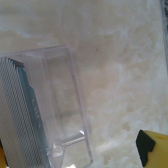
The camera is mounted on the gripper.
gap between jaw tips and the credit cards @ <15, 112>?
1.7 in

